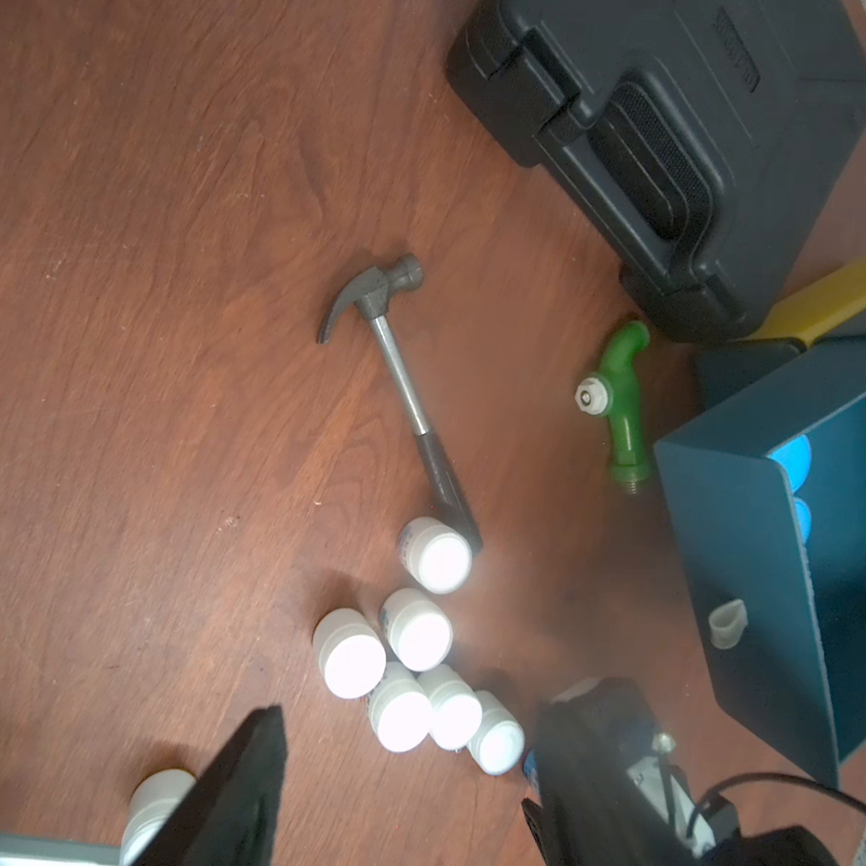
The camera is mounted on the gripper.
Q: What's the sideways correction so the jaws line up with the hammer? Answer in inches. Answer in JSON. Use signs: + is right.
A: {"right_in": -0.9}
Q: Which way is the black case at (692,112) from the fingertips, left or right, and how far? Answer in inches. Answer in JSON. Positive means right.
A: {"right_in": 5.8}
Q: How far past the fingertips, in the pointing direction, is the hammer? Answer in inches. Answer in JSON.
A: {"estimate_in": 7.8}
Q: What is the vertical displacement of the black case from the gripper axis in the gripper's own frame? Answer in inches. Answer in JSON. Positive means down.
A: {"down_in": -4.7}
Q: Moving forward 12 in along where it's aimed, does the hand stay short of the black case? Answer in JSON.
A: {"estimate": false}
